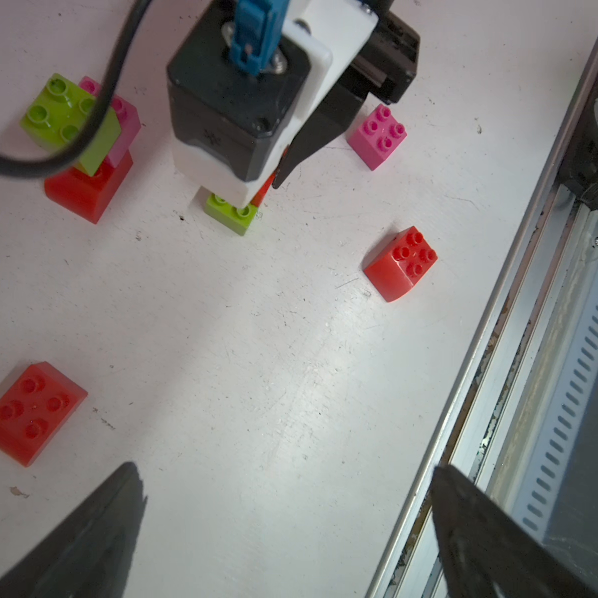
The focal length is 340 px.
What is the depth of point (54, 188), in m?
0.202
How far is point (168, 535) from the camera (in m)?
0.209
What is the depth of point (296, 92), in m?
0.093
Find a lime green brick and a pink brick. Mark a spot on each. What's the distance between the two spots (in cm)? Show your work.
Lime green brick: at (236, 219), depth: about 22.4 cm
Pink brick: at (378, 135), depth: about 25.6 cm
Offset across the image: about 12.4 cm
Depth offset = 25.6 - 22.4 = 3.2 cm
Distance = sqrt(offset across the image^2 + depth offset^2) = sqrt(12.4^2 + 3.2^2) = 12.8 cm
